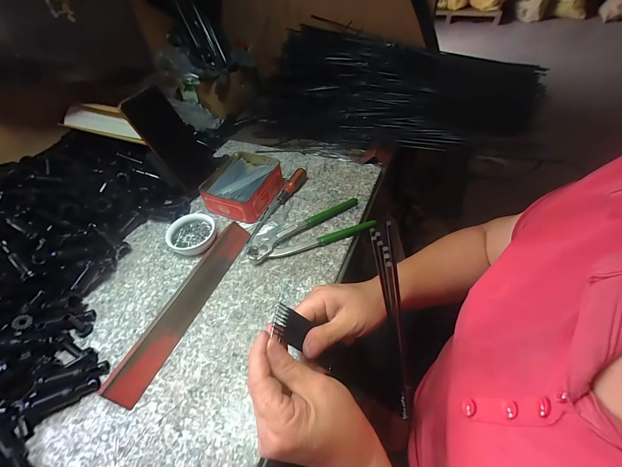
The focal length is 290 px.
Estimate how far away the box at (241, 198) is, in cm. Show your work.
Opposite edges: (266, 156), (221, 216)
True size across the view ≈ 13.1 cm
Size in the image = sqrt((266 - 221)^2 + (216 - 156)^2) = 75 px
Distance from the camera = focal length * true size / size in the image = 290 * 13.1 / 75 = 50.7 cm
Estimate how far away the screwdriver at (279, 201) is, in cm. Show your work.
Opposite edges: (306, 172), (248, 239)
True size across the view ≈ 15.0 cm
Size in the image = sqrt((306 - 248)^2 + (239 - 172)^2) = 89 px
Distance from the camera = focal length * true size / size in the image = 290 * 15.0 / 89 = 48.9 cm
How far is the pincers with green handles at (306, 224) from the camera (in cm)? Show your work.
Opposite edges: (246, 255), (356, 204)
True size across the view ≈ 18.9 cm
Size in the image = sqrt((356 - 246)^2 + (255 - 204)^2) = 121 px
Distance from the camera = focal length * true size / size in the image = 290 * 18.9 / 121 = 45.3 cm
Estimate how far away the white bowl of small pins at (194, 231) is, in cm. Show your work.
Opposite edges: (165, 234), (216, 234)
True size across the view ≈ 7.8 cm
Size in the image = 216 - 165 = 51 px
Distance from the camera = focal length * true size / size in the image = 290 * 7.8 / 51 = 44.4 cm
